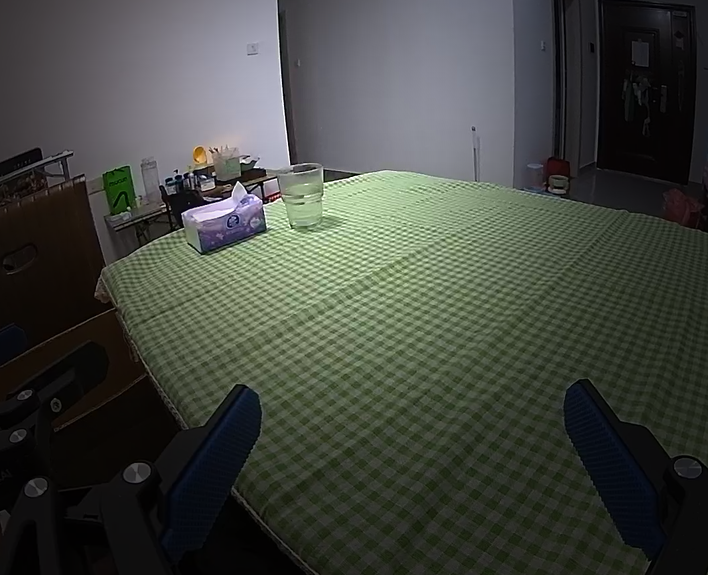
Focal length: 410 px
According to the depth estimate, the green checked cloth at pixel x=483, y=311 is 44 cm from the camera.
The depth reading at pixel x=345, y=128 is 394 cm.
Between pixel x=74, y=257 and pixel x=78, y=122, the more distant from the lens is pixel x=78, y=122.
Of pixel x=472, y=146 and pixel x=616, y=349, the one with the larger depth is pixel x=472, y=146.
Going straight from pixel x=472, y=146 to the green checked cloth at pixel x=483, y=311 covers 292 cm.
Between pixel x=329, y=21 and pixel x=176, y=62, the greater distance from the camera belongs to pixel x=329, y=21.
